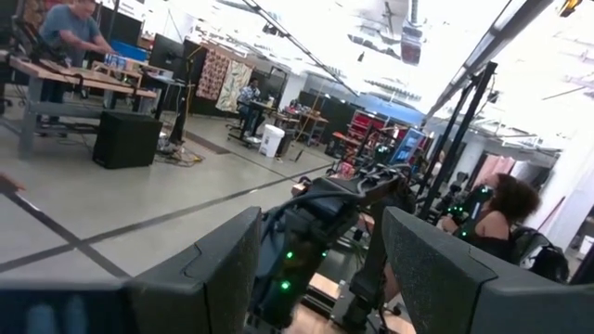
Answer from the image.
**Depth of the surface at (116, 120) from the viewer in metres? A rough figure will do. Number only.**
3.2

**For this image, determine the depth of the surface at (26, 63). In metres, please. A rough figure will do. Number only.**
2.6

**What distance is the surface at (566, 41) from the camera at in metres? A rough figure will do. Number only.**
3.5

